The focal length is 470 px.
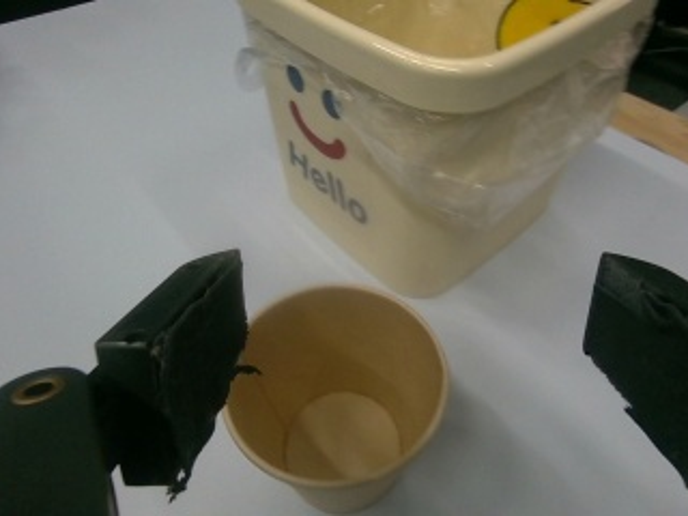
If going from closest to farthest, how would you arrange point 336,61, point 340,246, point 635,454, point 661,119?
point 336,61 < point 635,454 < point 340,246 < point 661,119

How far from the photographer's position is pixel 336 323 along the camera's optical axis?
0.192 m

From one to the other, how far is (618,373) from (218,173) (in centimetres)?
31.2

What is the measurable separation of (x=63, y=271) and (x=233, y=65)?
25.3 cm

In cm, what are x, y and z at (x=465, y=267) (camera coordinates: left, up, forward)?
(-7.0, -0.6, 26.4)

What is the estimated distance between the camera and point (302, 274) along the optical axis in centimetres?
28.5

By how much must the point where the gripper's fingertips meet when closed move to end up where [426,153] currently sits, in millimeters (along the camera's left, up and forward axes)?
(-17, 46, 66)

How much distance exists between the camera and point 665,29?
1.575 m

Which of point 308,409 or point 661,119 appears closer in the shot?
point 308,409

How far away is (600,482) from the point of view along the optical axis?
0.666 feet

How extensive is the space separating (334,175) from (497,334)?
0.124 metres

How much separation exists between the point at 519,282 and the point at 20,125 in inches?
15.98

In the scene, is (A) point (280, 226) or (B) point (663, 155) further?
(B) point (663, 155)

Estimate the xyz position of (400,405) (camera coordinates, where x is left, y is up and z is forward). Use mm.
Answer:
(-26, -66, 209)

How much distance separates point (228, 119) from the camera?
390 millimetres

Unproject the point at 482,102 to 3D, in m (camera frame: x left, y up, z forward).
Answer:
(-0.048, 0.054, 0.158)

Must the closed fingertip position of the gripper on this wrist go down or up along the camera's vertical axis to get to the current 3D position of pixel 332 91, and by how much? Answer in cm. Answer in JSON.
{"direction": "up", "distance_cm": 7.8}

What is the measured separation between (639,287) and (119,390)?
0.271 ft

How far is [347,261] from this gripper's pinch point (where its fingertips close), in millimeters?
179

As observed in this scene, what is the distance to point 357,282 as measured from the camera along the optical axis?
0.279 meters

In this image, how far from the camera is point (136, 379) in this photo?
0.066 meters

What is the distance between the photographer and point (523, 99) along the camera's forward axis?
0.586 feet

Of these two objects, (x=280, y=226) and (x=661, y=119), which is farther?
(x=661, y=119)

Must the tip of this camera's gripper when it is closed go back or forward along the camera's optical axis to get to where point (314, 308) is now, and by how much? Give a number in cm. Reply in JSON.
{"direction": "forward", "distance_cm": 7.3}

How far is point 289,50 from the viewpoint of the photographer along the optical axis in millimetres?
211

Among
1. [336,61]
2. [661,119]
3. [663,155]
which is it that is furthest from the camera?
[661,119]

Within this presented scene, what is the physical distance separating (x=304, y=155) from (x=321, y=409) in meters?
0.136
